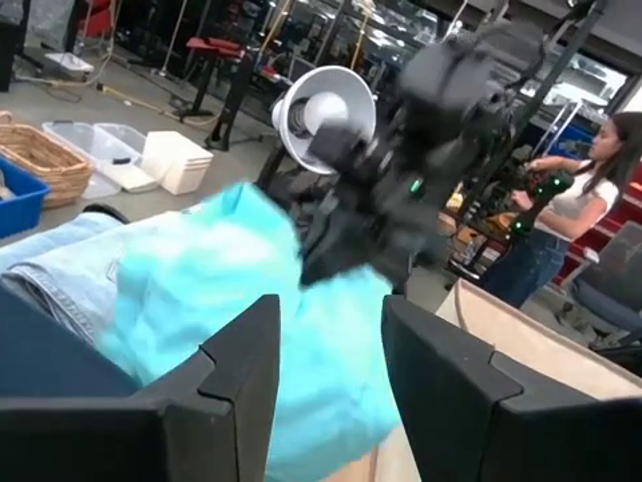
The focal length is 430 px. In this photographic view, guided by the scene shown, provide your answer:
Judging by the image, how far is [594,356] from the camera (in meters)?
0.649

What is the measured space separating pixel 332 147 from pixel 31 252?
0.384 m

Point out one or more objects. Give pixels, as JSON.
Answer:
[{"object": "person", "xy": [575, 201]}]

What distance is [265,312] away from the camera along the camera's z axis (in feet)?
0.307

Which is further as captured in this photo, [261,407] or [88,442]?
[261,407]

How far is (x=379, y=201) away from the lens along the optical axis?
13.57 inches

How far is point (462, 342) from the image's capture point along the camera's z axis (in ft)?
0.263

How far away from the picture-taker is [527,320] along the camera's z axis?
2.153 feet

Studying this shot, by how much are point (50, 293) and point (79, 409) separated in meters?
0.436

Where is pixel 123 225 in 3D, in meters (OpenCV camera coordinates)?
(-0.289, -0.023, 0.614)

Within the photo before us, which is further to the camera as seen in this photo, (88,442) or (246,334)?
(246,334)

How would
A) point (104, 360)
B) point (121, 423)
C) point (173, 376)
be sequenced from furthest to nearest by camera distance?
point (104, 360), point (173, 376), point (121, 423)

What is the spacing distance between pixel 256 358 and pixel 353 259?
28.9 centimetres

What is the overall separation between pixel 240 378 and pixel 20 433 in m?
0.035

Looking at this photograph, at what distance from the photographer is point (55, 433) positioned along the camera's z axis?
1.32 inches

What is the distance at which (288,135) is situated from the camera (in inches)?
23.99

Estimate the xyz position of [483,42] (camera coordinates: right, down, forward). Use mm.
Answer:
(127, -156, 349)

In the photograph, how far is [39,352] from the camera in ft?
1.095
